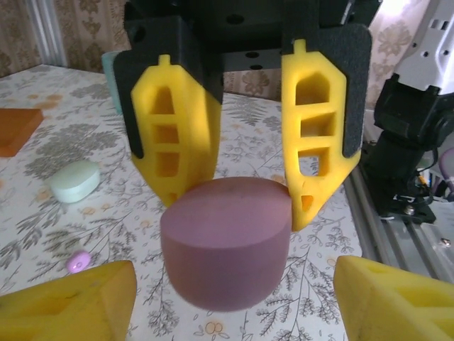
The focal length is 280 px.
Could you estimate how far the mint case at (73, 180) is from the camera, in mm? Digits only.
310

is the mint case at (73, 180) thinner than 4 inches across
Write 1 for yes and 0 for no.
1

